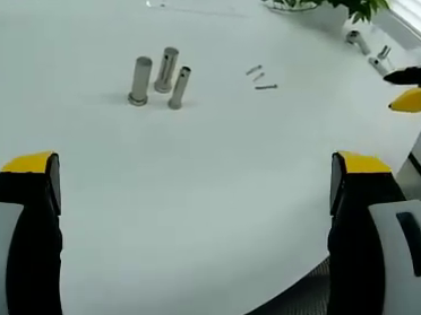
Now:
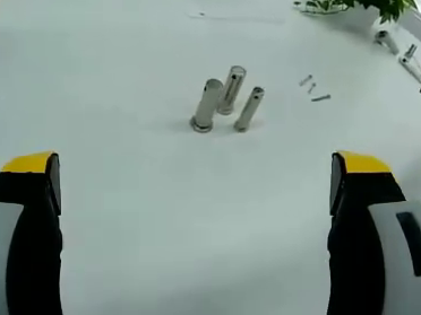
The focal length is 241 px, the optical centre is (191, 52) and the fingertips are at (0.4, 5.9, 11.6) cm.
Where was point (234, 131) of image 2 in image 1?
[167, 108]
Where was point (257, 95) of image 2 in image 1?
[183, 73]
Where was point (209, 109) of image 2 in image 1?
[142, 84]
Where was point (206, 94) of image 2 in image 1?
[138, 70]
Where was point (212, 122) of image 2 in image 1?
[146, 97]
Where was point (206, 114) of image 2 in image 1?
[140, 89]
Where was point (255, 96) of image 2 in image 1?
[182, 74]
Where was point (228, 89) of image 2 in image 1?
[163, 69]
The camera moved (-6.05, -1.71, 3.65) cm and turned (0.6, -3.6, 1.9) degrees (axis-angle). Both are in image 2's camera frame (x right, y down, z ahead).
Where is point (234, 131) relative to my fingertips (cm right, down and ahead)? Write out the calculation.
Same point in image 1: (167, 108)
Lens distortion: small
Corrected for the turn = (167, 108) rotated by (-0.6, 3.6, -1.9) degrees = (184, 111)
Shift in x = 184 - 234 = -50 px
Pixels from centre = 184 - 191 = -7 px
Depth = (focal length × move right - pixels from centre × move ahead) / shift = (241 × (-6.05) - (-7) × 3.65) / (-50) = (-1458.05 - (-25.55)) / (-50) = -1432.5 / (-50) = 28.6 cm
Right of the camera ≈ 5.4 cm
Down from the camera ≈ 9.9 cm
Offset = (right, down, depth) - fingertips = (5.4, 9.9, 28.6) - (0.4, 5.9, 11.6) = (5.0, 4.0, 17.0) cm
Between the fingers? no
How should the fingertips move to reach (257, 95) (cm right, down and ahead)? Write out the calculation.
Same point in image 1: (183, 73)
Lens distortion: small
Corrected for the turn = (183, 73) rotated by (-0.6, 3.6, -1.9) degrees = (199, 76)
Shift in x = 199 - 257 = -58 px
Pixels from centre = 199 - 191 = 8 px
Depth = (focal length × move right - pixels from centre × move ahead) / shift = (241 × (-6.05) - 8 × 3.65) / (-58) = (-1458.05 - 29.2) / (-58) = -1487.25 / (-58) = 25.6 cm
Right of the camera ≈ 7.3 cm
Down from the camera ≈ 4.8 cm
Offset = (right, down, depth) - fingertips = (7.3, 4.8, 25.6) - (0.4, 5.9, 11.6) = (6.9, -1.1, 14.0) cm
Between the fingers? no
